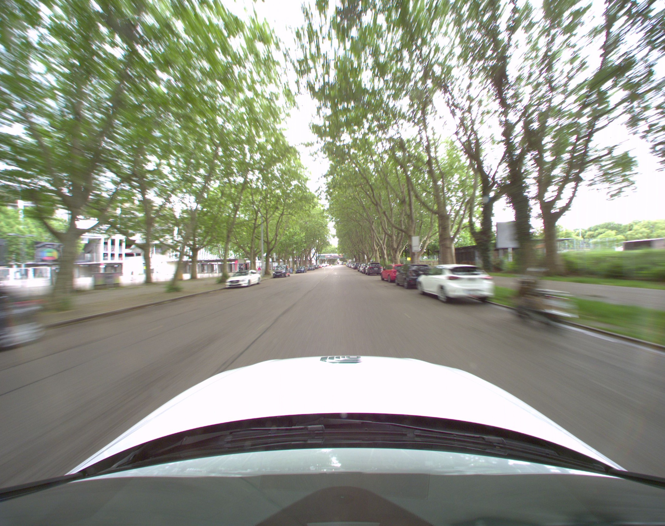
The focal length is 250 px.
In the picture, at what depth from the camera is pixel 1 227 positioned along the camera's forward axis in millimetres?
51627

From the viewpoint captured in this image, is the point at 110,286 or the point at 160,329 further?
the point at 110,286

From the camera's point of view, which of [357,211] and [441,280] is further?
[357,211]

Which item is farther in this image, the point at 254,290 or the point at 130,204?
the point at 130,204

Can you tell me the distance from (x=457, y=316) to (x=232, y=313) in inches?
276

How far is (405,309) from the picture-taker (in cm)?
803

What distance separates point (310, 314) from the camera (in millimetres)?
7490

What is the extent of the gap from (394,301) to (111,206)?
22.1 metres

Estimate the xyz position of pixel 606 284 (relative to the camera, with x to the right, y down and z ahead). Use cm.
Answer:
(1248, 107, 1151)

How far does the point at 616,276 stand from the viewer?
44.3 feet

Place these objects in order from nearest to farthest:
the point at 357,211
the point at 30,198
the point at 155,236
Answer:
the point at 30,198, the point at 155,236, the point at 357,211

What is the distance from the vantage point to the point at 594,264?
16.4 m

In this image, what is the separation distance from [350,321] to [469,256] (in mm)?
40134

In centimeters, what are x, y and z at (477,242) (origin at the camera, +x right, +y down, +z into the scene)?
(1390, -187, 2465)

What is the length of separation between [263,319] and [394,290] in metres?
8.44

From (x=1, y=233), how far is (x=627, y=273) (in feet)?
307

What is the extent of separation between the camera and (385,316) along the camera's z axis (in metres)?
7.02

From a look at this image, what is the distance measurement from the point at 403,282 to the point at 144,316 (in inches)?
499

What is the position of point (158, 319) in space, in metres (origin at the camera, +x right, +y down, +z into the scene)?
(-5.82, 1.85, 8.10)

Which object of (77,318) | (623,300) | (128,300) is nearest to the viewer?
(623,300)

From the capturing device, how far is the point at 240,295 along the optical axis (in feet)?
47.2

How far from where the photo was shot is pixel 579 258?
18501 mm

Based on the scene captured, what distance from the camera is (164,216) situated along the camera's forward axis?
34670 mm
